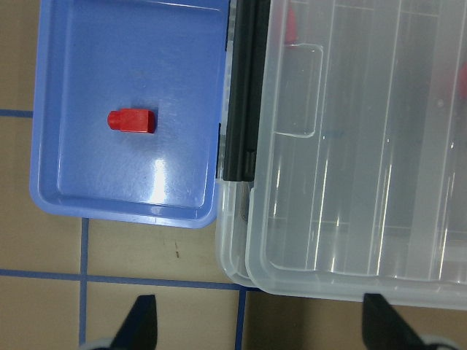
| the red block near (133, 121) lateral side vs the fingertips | left |
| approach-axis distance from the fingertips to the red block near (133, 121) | 0.311 m |
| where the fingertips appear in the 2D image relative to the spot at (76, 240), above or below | below |
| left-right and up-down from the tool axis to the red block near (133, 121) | left: 0.152 m, up: 0.100 m |
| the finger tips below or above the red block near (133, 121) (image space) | below |
